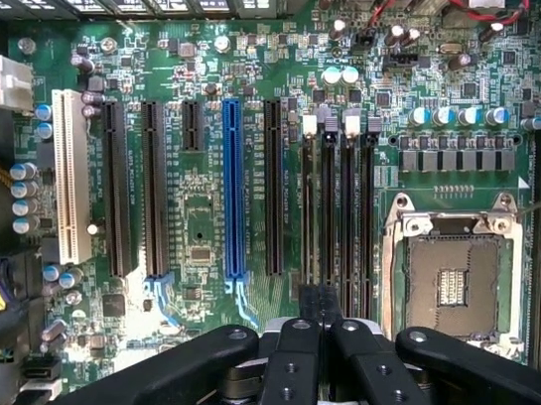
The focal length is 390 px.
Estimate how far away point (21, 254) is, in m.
0.192
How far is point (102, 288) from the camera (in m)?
0.211
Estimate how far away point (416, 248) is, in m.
0.210
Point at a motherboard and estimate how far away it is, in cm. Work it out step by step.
Position in the image: (228, 163)
Endpoints: (18, 197), (534, 165)
Span in the image = √((534 - 18)² + (197 - 165)²) = 517 px
Real span ≈ 27.3 cm
Depth = focal length × real span / span in the image = 390 × 27.3 / 517 = 20.6 cm
